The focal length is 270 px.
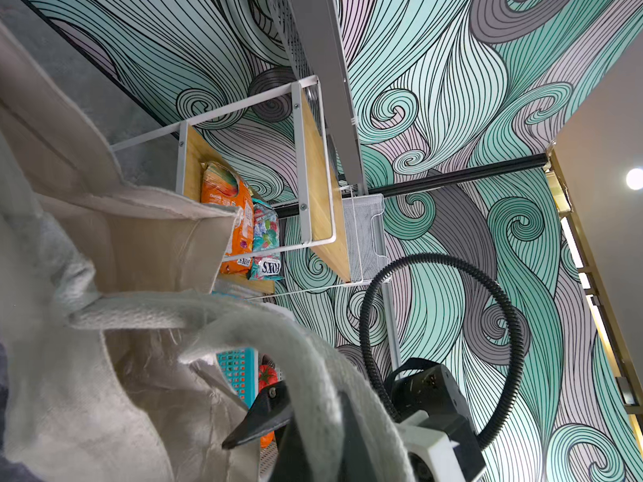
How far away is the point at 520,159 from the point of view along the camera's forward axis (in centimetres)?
88.1

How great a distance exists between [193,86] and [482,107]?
65.3 centimetres

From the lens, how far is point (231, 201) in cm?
41.2

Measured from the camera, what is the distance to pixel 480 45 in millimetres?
518

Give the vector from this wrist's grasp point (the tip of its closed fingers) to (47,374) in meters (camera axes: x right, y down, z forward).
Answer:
(-0.117, 0.001, 0.021)

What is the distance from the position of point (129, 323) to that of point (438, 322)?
86.1 centimetres

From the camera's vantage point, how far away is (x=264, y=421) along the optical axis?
202 millimetres

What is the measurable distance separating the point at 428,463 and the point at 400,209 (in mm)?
852

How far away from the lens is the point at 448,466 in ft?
0.491

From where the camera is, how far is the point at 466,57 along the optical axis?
1.759 ft

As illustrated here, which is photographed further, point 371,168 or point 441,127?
point 371,168

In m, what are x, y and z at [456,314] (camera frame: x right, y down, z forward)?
(0.410, 0.211, 0.821)

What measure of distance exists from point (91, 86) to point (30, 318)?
482 millimetres

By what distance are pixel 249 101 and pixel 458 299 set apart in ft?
2.543

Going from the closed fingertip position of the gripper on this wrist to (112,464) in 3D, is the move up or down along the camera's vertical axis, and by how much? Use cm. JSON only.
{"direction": "down", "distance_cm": 5.9}

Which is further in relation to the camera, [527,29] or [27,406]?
[527,29]

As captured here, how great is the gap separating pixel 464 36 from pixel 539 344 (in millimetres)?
756

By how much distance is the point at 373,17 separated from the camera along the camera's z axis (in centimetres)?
45.4

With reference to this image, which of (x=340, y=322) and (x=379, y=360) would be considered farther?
(x=340, y=322)

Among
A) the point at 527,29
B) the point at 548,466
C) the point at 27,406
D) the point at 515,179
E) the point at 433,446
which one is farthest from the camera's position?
the point at 515,179

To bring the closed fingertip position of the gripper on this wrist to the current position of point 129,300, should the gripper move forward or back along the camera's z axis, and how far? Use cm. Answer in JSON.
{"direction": "forward", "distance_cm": 2.3}

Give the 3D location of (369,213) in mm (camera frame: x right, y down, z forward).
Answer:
(152, -80, 881)

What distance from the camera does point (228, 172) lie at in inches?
16.59

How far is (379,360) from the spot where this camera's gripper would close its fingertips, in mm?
820

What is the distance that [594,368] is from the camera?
0.714 m

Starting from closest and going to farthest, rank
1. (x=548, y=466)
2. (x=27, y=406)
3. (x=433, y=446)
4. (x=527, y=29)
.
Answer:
1. (x=27, y=406)
2. (x=433, y=446)
3. (x=527, y=29)
4. (x=548, y=466)

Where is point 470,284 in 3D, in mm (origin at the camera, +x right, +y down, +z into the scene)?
(458, 128, 834)
